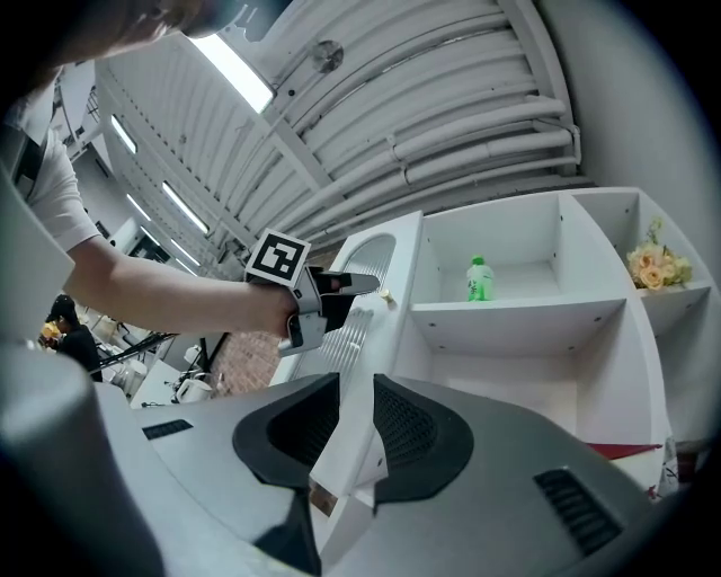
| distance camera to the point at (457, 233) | 18.2 inches |
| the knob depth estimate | 12.3 inches |
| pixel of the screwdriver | not in view |
